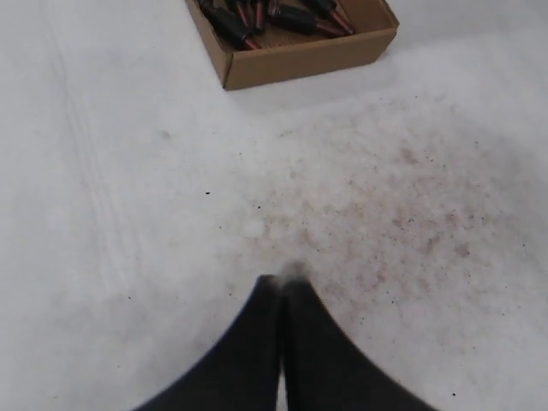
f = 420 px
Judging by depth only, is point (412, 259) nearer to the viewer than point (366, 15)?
yes
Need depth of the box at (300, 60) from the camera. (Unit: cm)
roughly 34.2 cm
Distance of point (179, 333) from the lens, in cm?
roughly 25.8 cm
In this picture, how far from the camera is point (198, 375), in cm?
roughly 6.9 cm
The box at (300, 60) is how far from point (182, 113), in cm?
roughly 10.3 cm
